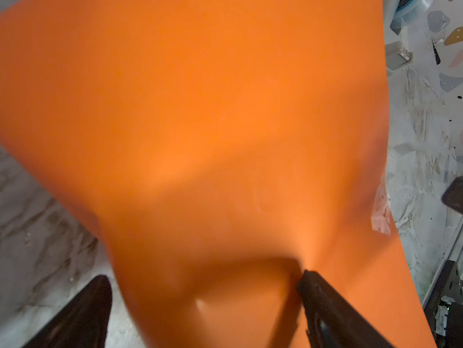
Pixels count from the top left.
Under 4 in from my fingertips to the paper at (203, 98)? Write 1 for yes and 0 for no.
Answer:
1
